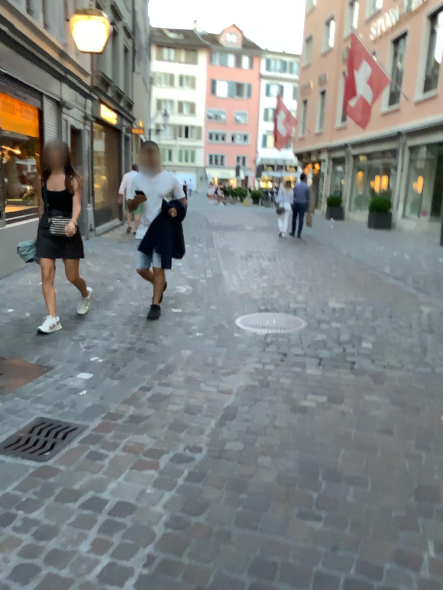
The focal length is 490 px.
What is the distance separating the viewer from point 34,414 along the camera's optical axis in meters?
2.75

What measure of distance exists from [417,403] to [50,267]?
314 cm

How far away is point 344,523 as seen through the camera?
1.91 meters

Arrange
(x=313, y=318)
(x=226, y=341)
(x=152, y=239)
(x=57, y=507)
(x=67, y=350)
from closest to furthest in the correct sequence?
1. (x=57, y=507)
2. (x=67, y=350)
3. (x=226, y=341)
4. (x=152, y=239)
5. (x=313, y=318)

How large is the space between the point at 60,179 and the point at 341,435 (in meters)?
3.07

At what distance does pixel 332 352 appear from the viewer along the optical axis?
3.98m

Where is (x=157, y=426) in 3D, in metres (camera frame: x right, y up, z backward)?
(-0.35, -0.75, -2.64)

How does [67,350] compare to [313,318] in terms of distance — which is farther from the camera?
[313,318]

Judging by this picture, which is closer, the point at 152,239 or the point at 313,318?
the point at 152,239

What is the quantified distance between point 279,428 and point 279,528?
0.79m

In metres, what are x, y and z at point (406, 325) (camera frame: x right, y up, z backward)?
(1.82, -0.36, -4.78)

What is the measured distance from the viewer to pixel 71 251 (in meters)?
4.36

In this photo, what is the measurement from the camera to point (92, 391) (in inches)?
121

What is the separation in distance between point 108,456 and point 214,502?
0.61m

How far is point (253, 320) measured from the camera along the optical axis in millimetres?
4828

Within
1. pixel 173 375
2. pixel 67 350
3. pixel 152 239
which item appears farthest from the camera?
pixel 152 239

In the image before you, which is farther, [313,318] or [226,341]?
[313,318]

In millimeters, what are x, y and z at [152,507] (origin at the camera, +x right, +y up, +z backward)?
(-276, -883, -1962)

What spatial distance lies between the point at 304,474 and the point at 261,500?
0.95 ft

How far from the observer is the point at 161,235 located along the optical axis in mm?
4551

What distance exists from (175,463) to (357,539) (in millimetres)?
865

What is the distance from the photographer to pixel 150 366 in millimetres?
3525

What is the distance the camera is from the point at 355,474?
223 centimetres
